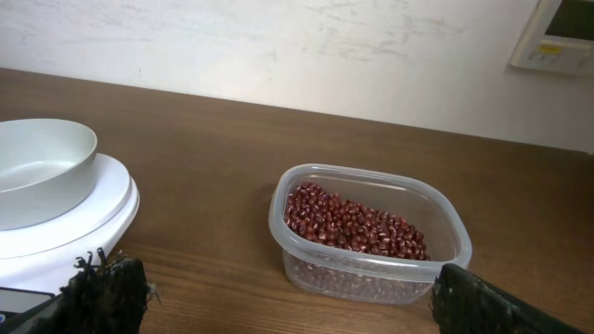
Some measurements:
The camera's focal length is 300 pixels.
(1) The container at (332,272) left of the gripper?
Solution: No.
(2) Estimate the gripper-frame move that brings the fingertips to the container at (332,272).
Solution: 1.1 inches to the right; 3.9 inches down; 4.1 inches forward.
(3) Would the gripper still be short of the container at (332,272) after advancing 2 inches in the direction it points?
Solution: Yes.
